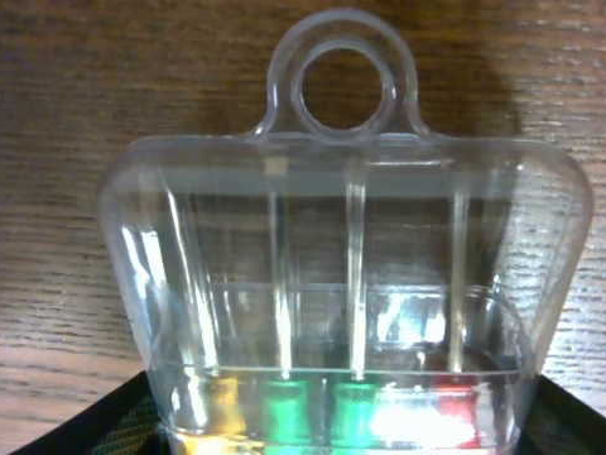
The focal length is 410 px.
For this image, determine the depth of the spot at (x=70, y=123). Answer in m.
0.077 meters.

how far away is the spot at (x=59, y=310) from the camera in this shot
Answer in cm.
9.9 centimeters.

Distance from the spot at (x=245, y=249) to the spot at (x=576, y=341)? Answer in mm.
78 millimeters.

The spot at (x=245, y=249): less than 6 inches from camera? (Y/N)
Y.

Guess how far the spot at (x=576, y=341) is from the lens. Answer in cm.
8.9 centimeters.

